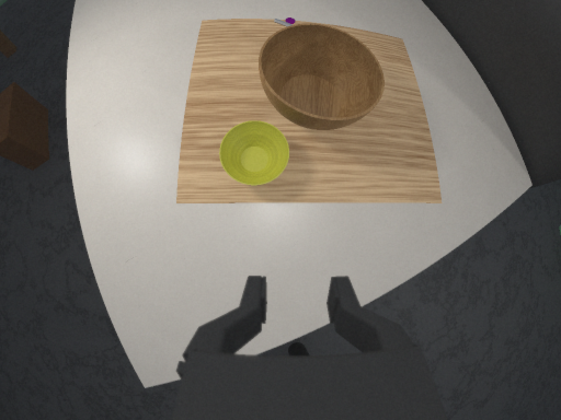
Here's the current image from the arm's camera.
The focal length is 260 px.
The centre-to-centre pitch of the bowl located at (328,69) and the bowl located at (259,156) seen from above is 14.0 centimeters.
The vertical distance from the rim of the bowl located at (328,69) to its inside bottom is 8.7 centimeters.
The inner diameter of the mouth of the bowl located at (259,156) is 9.1 centimeters.
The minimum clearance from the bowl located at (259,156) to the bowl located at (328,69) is 1.9 centimeters.
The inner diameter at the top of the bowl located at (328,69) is 16.8 centimeters.
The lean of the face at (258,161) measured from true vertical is 90°.
